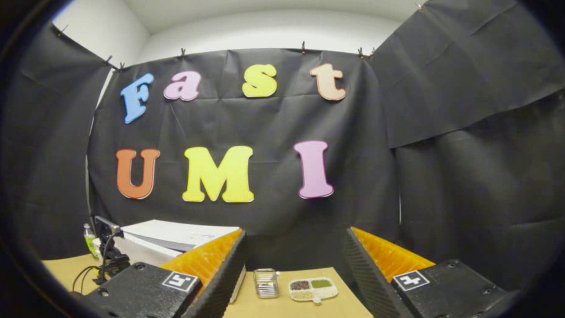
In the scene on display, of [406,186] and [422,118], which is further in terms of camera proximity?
[406,186]

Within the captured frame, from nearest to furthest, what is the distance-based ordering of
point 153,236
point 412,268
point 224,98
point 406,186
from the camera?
point 412,268
point 153,236
point 406,186
point 224,98

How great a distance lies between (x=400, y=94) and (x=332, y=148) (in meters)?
0.494

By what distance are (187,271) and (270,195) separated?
80.0cm

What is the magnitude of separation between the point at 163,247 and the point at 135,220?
541 mm

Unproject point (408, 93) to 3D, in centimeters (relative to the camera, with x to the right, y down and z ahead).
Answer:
(61.9, -36.4, 77.3)

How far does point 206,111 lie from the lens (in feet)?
3.106

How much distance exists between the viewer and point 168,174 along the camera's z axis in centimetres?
85.4

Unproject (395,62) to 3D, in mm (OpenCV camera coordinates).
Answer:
(612, -591, 817)

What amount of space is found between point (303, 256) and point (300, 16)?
7.401 feet

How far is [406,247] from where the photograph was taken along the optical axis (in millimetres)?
766

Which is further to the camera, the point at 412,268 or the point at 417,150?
the point at 417,150

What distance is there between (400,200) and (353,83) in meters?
0.794

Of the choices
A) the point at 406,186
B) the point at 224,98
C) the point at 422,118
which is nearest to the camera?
the point at 422,118

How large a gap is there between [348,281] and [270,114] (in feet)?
3.609

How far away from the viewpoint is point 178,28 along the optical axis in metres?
1.466

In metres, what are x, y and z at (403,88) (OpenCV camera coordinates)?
(0.613, -0.403, 0.800)

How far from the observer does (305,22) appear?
57.89 inches

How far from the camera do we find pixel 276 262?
81.7 centimetres

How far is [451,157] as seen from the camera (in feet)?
1.809

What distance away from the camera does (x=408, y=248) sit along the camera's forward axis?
2.445ft

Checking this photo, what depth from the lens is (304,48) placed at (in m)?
1.086
